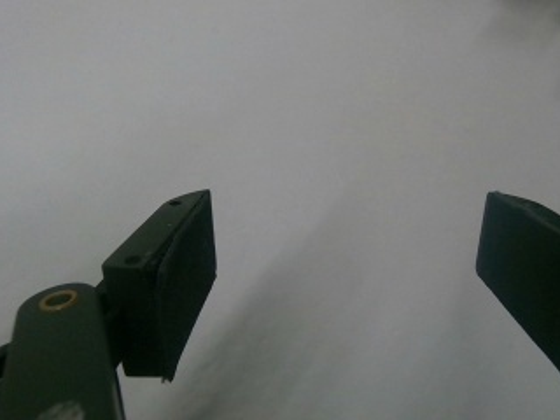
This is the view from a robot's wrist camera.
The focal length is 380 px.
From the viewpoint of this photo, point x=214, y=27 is 8.5 inches away.
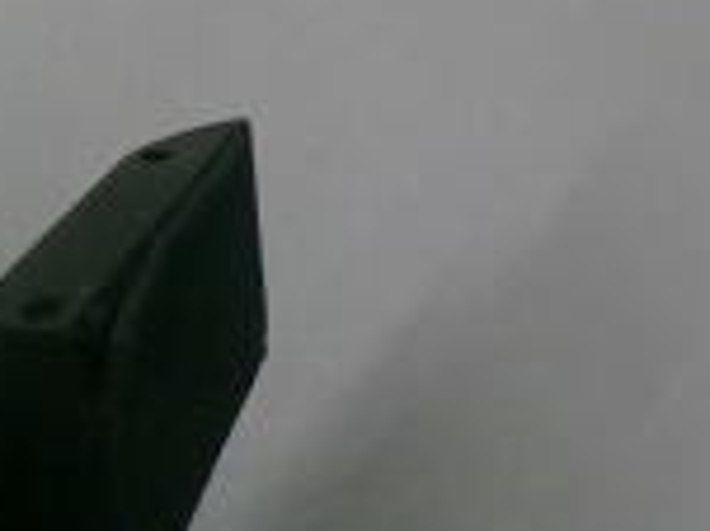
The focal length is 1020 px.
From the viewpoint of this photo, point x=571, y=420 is 5.4 inches away.
